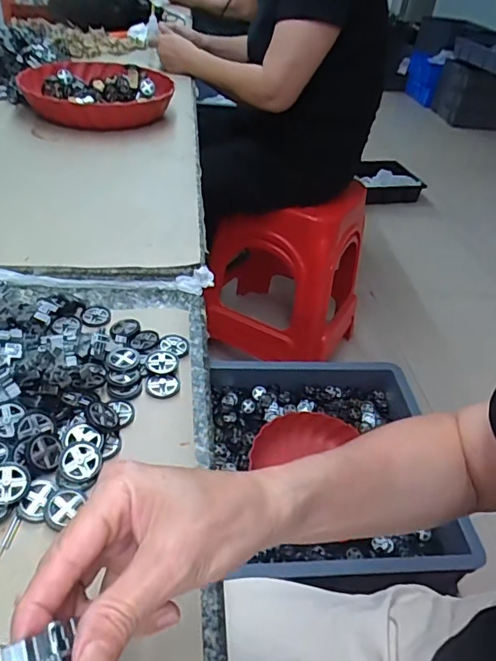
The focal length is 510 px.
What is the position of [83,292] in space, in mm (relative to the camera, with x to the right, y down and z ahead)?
(-162, -37, 504)

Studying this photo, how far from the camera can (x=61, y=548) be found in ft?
0.680

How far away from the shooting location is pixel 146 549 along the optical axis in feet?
0.697

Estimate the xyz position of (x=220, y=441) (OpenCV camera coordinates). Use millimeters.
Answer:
(-49, 194, 894)

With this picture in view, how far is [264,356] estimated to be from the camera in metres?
1.335

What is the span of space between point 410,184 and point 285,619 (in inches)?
85.87

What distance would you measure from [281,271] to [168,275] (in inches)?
42.92

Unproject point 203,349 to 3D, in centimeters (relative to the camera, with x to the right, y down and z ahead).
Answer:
(-4.0, 1.7, 46.4)

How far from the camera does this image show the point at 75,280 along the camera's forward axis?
0.512 metres

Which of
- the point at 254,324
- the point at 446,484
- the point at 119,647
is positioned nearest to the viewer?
the point at 119,647

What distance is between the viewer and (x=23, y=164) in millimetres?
790

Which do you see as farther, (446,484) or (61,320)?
(61,320)

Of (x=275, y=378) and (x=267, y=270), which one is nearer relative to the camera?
(x=275, y=378)

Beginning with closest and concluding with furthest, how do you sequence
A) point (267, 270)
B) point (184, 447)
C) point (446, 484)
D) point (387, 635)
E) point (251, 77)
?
point (446, 484) → point (184, 447) → point (387, 635) → point (251, 77) → point (267, 270)

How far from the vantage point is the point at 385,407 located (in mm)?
1008

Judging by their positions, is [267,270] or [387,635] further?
[267,270]

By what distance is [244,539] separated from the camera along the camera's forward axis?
0.760 ft

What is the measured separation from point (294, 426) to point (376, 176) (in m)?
1.740

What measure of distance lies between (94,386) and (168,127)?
1.852 ft

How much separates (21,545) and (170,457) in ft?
0.355

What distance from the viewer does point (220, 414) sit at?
36.74 inches

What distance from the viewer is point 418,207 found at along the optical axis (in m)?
2.265

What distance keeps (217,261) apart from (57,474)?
1189mm
